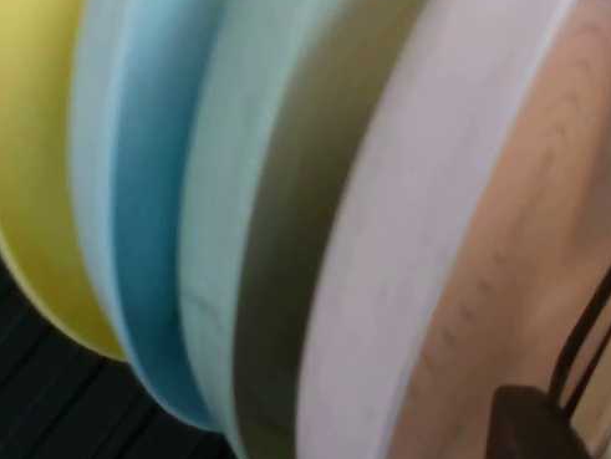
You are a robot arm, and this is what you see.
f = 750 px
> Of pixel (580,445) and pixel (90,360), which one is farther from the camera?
Pixel (90,360).
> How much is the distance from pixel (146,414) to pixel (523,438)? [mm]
214 millimetres.
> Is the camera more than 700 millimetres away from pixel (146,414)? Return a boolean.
False
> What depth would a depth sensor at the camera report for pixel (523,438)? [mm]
96 millimetres.
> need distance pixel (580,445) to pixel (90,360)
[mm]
241 millimetres.
